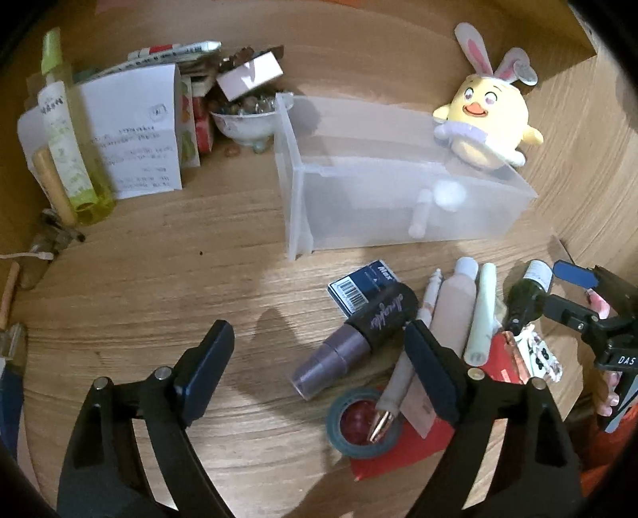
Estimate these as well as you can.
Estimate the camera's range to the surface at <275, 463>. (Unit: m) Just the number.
0.094
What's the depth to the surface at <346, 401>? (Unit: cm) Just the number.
10.6
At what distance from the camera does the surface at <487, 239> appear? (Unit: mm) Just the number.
229
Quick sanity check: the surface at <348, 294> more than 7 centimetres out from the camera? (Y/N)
Y
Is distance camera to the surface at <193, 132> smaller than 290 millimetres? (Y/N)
Y
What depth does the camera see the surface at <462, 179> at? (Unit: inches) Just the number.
5.8
